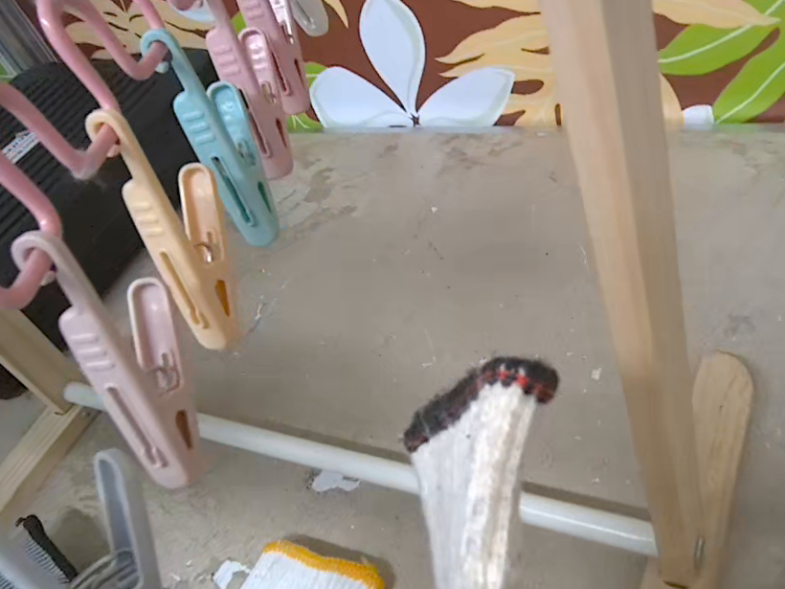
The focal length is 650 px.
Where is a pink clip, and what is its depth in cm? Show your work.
Pixel: (152, 416)
Edges: (83, 372), (175, 318)
Size in the image = √((175 − 83)² + (372 − 318)²) = 107 px
Actual size ≈ 3.3 cm
Distance from the camera = focal length × actual size / size in the image = 650 × 3.3 / 107 = 20.0 cm
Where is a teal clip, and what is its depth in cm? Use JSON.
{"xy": [210, 108], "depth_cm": 23.3}
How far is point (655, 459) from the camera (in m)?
0.213
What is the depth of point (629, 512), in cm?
31.8
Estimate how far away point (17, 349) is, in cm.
41.2
